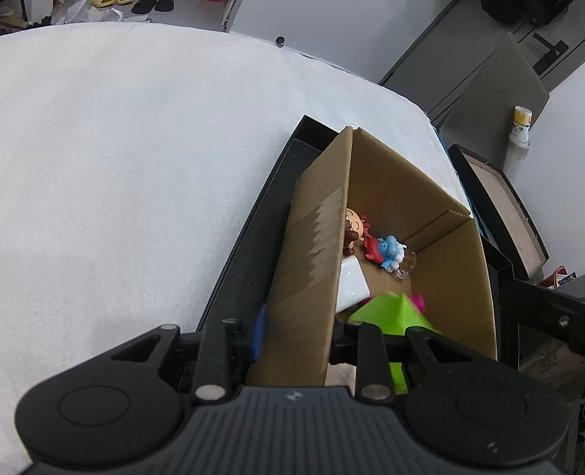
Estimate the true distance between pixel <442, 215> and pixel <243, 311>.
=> It comes to 193 millimetres.
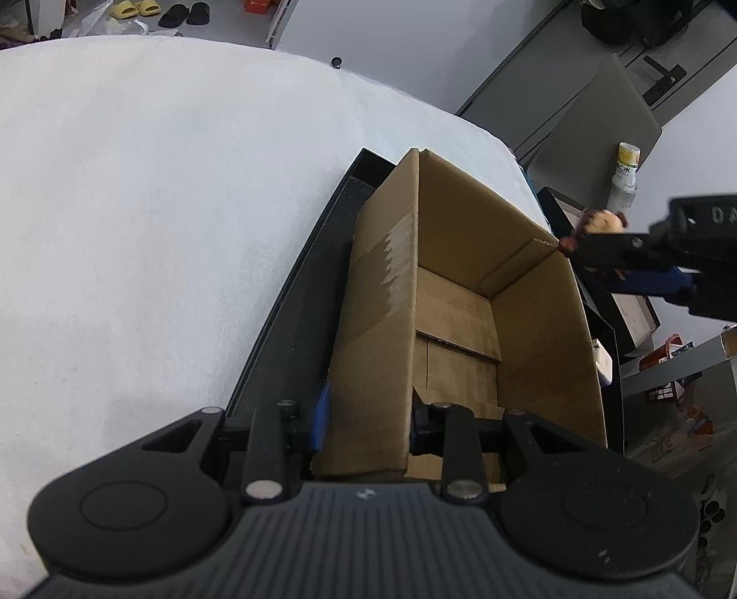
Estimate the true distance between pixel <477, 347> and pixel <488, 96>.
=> It comes to 1474 millimetres.
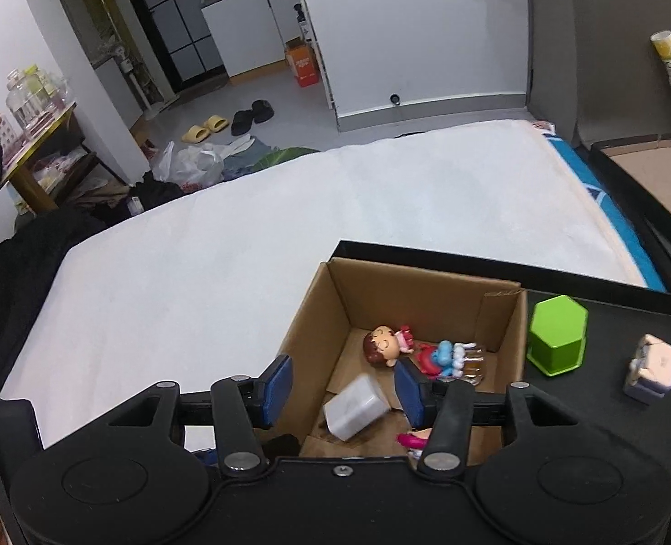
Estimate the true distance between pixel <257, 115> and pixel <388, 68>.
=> It comes to 782 millimetres.
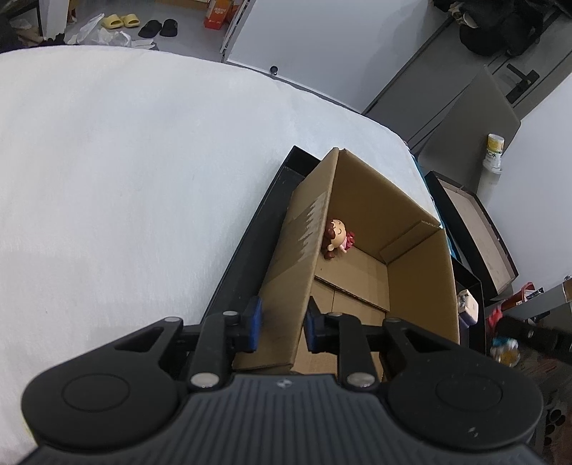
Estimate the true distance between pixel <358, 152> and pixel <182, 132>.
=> It comes to 296 millimetres.
